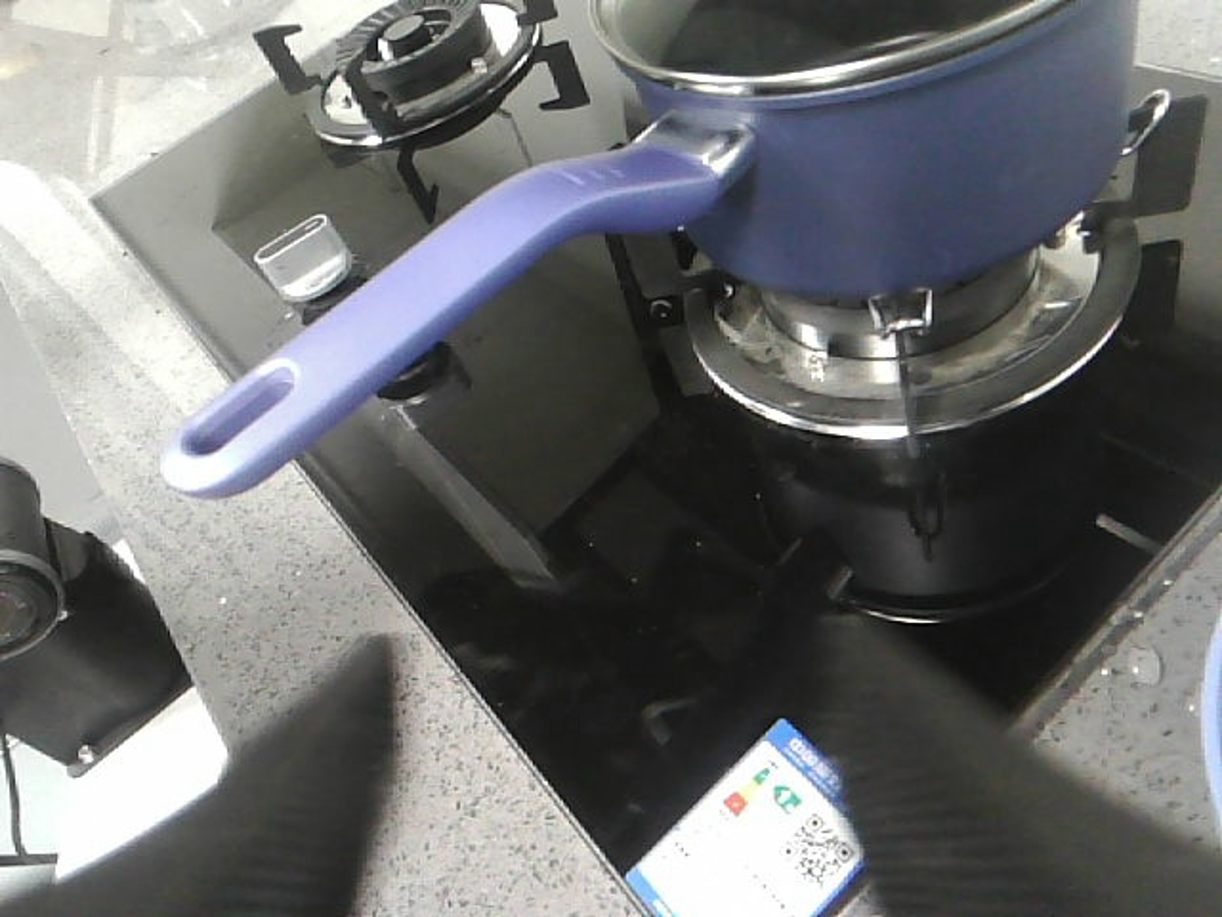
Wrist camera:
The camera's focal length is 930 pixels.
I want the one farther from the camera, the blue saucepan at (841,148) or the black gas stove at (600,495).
the black gas stove
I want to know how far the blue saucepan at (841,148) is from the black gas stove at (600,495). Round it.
17 cm
